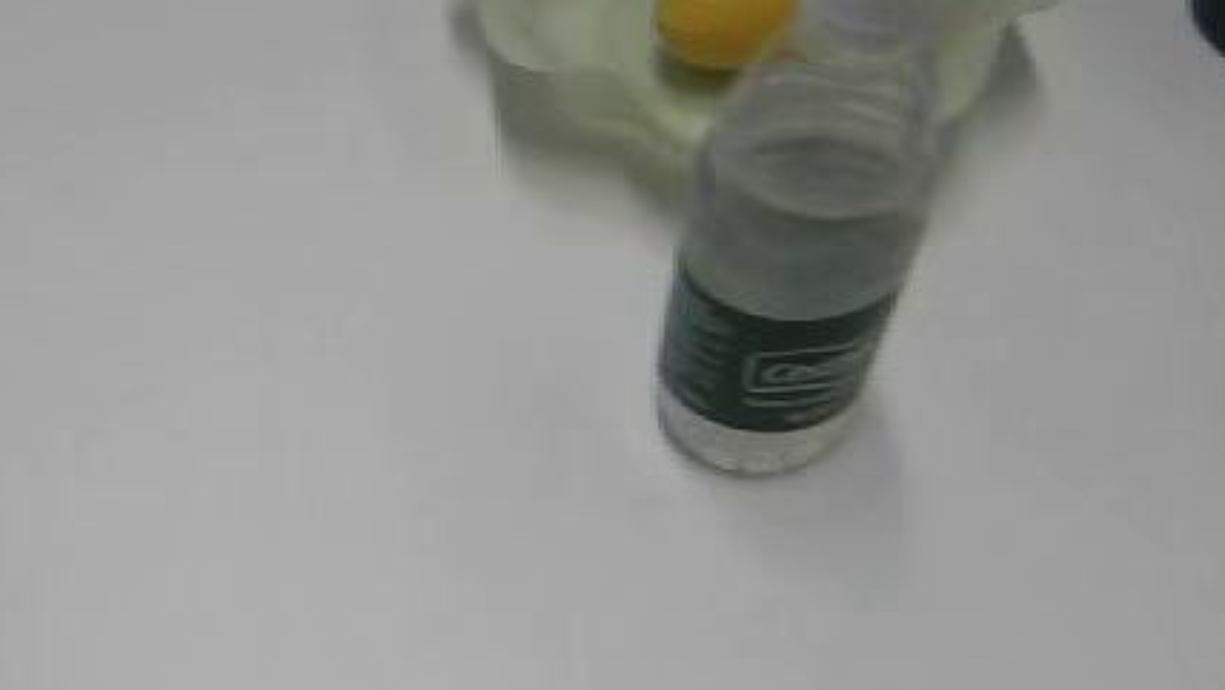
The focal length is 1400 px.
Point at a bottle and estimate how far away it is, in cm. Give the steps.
Position in the image: (820, 153)
Edge pixels: (700, 157), (924, 203)
Span in the image = √((924 - 700)² + (203 - 157)²) = 229 px
Real span ≈ 5.4 cm
Distance = focal length × real span / span in the image = 1400 × 5.4 / 229 = 33.0 cm
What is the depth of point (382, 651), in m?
0.399
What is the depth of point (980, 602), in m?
0.401
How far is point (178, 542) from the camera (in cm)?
42.0
